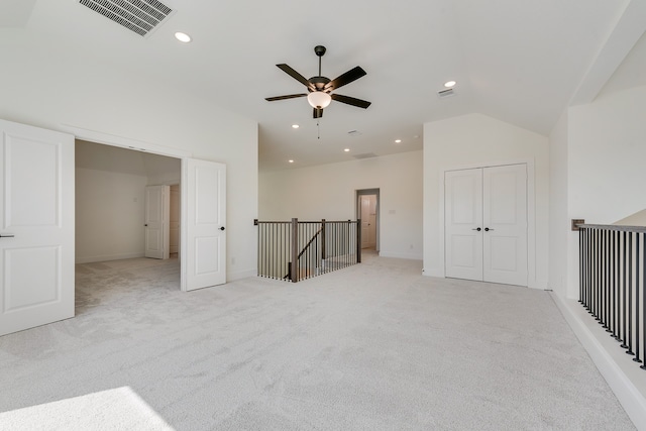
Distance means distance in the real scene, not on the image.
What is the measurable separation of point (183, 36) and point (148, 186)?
6164mm

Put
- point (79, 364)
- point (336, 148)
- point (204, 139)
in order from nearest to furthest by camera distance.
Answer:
point (79, 364) → point (204, 139) → point (336, 148)

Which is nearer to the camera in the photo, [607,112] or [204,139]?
[607,112]

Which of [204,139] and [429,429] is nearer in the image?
[429,429]

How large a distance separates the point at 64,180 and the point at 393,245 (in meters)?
7.02

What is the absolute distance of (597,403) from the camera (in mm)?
1621

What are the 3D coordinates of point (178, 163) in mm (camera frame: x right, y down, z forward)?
(-3784, -1371, 6906)

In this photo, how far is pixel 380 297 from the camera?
148 inches

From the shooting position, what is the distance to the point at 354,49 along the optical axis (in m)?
2.97

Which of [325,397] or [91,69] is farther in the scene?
[91,69]

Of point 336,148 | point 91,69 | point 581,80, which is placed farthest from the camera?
point 336,148

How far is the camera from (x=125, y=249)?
7316 mm

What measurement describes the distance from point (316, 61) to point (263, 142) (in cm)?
363

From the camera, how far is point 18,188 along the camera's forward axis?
2645 mm

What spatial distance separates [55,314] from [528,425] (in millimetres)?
4262

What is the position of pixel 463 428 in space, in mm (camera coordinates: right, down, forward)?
(756, 1143, 1419)

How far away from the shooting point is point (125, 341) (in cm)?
240

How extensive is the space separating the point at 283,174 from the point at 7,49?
297 inches

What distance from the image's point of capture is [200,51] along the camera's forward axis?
3.09 meters

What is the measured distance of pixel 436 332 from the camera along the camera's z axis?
2604 millimetres

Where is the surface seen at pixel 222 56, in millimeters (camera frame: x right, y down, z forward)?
(-1202, -1909, 3164)

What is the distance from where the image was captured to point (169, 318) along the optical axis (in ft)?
9.69

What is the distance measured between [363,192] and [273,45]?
600 centimetres
